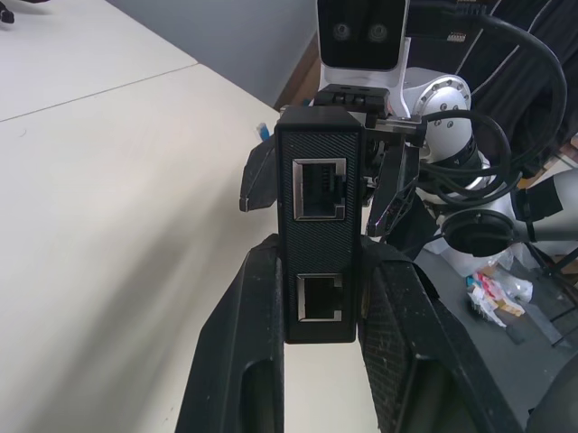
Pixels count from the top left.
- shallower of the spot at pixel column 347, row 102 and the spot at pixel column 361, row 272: the spot at pixel column 361, row 272
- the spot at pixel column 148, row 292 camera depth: 23.9 cm
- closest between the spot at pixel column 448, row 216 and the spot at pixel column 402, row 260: the spot at pixel column 402, row 260
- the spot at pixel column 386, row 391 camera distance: 6.9 cm
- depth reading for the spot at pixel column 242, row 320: 6.5 cm
